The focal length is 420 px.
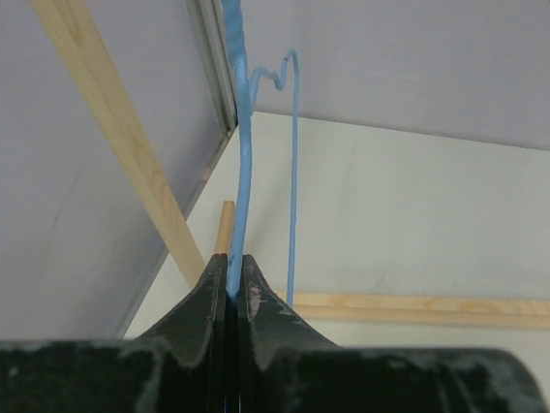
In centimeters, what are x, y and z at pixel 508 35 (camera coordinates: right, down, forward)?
(24.2, -17.8, 45.6)

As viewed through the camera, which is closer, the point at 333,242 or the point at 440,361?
the point at 440,361

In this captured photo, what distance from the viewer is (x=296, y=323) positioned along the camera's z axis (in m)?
0.09

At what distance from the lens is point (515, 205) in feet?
1.65

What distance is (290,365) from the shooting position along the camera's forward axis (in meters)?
0.03

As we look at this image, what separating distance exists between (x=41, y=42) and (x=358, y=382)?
385mm

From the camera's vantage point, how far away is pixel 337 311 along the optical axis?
0.42 m

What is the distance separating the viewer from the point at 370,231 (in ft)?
1.65

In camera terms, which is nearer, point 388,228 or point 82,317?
point 82,317

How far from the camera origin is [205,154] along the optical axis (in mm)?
631

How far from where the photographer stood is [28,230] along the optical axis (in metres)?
0.35

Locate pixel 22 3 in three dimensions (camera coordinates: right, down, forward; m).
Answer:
(-0.194, -0.156, 0.305)

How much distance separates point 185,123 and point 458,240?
1.215 ft

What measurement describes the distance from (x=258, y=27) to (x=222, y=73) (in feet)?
0.27

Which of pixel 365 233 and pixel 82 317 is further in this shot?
pixel 365 233

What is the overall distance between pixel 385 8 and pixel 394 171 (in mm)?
193

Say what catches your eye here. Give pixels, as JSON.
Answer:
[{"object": "blue hanger", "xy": [241, 171]}]

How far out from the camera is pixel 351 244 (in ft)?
1.62
